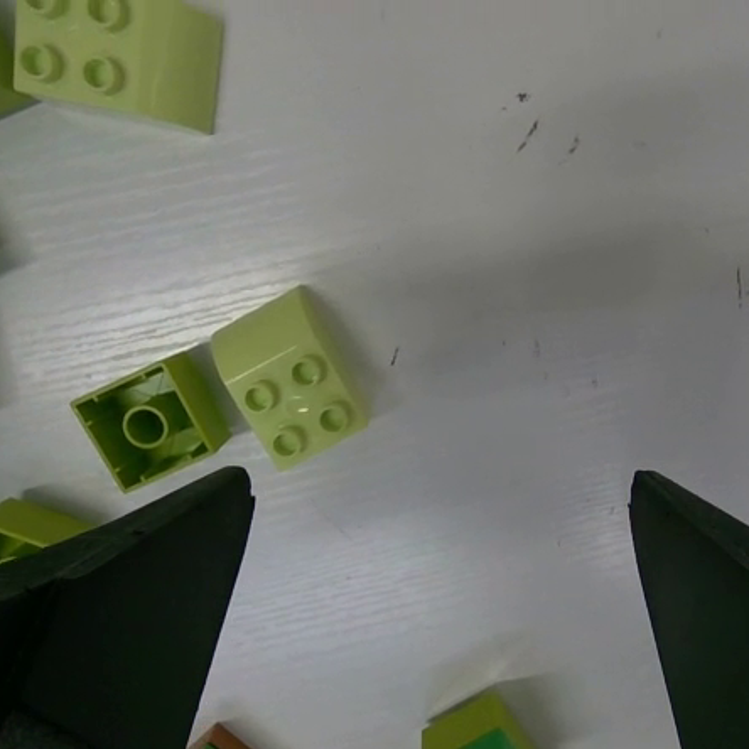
- Work out how far left or right the yellow-green lego at (139, 58) is from the claw.
- left: 0.083 m
- is the green brick at (12, 530) more right than the gripper fingers
- no
- depth of the green brick at (12, 530)
- 0.202 m
- How far ahead of the fingertips, along the gripper's axis, is the yellow-green lego at (139, 58)?
- 0.102 m
